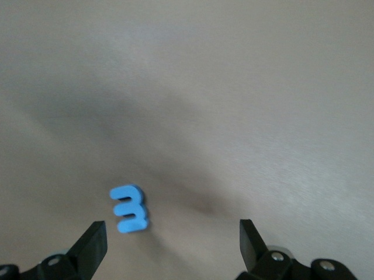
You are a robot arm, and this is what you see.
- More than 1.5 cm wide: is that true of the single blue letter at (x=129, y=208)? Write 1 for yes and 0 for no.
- 1
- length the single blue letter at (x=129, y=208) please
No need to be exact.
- 4 cm
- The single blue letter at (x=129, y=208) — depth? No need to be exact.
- 18 cm
